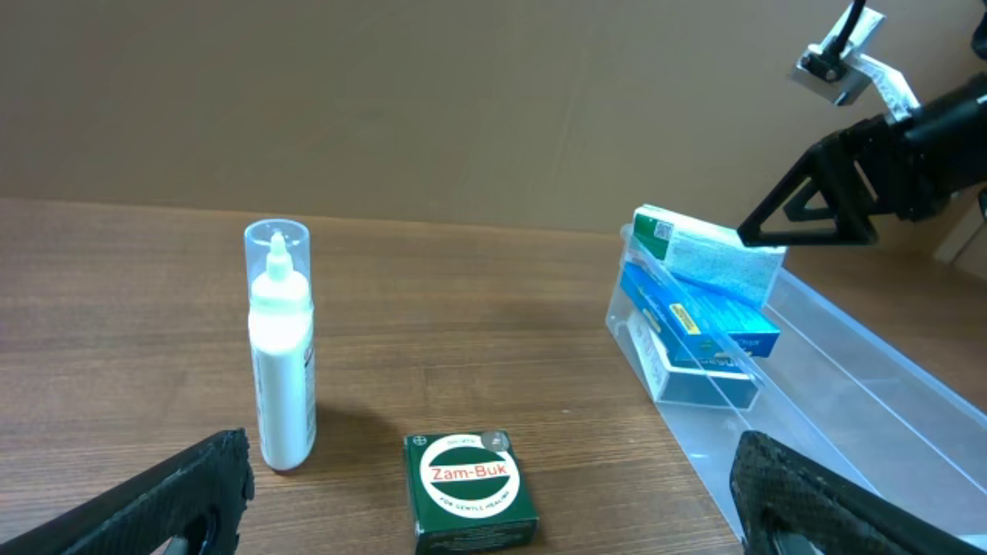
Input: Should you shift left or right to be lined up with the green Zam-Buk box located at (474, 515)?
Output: left
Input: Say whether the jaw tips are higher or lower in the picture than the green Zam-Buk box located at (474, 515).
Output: higher
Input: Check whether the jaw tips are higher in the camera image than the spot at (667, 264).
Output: no
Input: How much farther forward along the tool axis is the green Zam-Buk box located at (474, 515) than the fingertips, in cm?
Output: 10.6 centimeters
